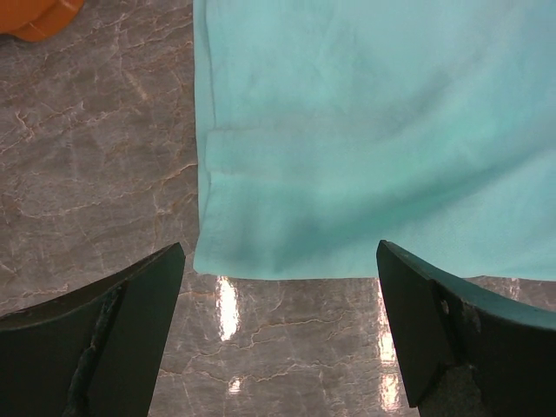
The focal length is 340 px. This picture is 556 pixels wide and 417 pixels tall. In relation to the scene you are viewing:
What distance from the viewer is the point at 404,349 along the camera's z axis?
0.118m

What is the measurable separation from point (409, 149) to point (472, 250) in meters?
0.082

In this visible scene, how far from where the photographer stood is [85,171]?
0.806 ft

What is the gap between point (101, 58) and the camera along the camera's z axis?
0.245m

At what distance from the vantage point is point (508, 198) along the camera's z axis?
22.6cm

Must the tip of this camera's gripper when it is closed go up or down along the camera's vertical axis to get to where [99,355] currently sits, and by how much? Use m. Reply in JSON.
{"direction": "down", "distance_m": 0.017}

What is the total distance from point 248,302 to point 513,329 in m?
0.198

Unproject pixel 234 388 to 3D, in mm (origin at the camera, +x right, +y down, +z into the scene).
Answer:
(-34, 128, 243)

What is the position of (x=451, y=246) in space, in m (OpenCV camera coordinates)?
(0.116, 0.025, 0.234)

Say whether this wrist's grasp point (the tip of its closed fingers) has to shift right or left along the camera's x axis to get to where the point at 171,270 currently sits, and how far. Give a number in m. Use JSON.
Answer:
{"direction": "left", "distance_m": 0.043}

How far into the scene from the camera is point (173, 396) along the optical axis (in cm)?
24.4

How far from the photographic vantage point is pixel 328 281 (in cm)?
24.1

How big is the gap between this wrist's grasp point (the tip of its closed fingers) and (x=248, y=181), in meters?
0.102

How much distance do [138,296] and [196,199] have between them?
0.472 ft

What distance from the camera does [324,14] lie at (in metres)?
0.240

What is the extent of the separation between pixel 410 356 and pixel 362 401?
0.509 ft

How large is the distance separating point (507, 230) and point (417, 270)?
0.166 meters

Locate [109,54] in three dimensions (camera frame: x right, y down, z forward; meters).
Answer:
(-0.126, -0.113, 0.245)

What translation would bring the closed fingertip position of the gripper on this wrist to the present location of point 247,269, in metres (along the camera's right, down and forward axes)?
(-0.023, 0.023, 0.089)

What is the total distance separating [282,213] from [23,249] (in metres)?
0.192

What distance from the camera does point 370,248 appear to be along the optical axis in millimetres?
236

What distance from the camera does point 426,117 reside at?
0.230 m
